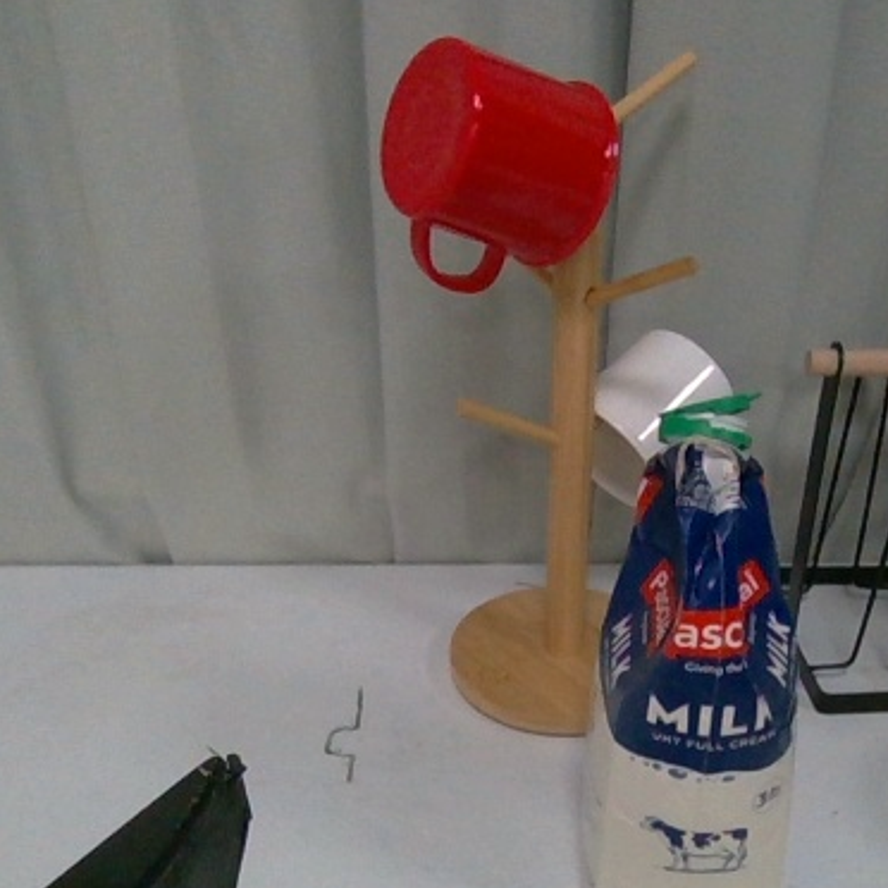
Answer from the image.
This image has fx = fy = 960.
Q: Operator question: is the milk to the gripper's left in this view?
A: No
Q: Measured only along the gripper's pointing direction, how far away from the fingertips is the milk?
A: 16.2 centimetres
